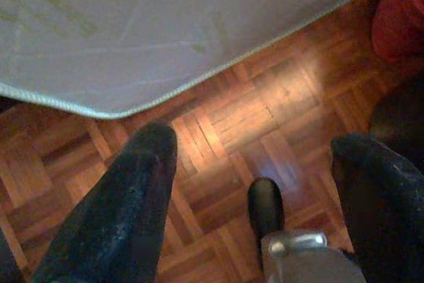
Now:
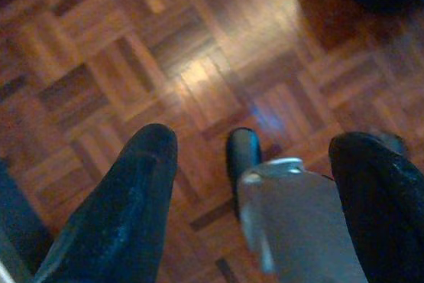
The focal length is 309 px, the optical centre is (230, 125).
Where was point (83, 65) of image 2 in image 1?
hidden
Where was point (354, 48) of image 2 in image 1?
hidden
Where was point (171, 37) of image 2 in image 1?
[213, 193]
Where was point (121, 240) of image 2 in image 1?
on the gripper
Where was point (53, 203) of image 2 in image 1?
out of view
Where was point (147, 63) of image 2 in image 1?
[189, 215]
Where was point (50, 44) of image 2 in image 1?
hidden
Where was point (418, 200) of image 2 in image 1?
on the gripper
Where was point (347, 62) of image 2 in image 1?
hidden
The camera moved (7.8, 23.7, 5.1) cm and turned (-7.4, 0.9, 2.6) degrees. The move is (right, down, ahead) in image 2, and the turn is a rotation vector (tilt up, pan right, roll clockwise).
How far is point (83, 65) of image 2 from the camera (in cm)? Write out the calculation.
In image 1: hidden, so can't triangulate
Estimated depth ≈ 62.7 cm
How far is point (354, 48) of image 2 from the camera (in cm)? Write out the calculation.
In image 1: hidden, so can't triangulate
Estimated depth ≈ 61.6 cm
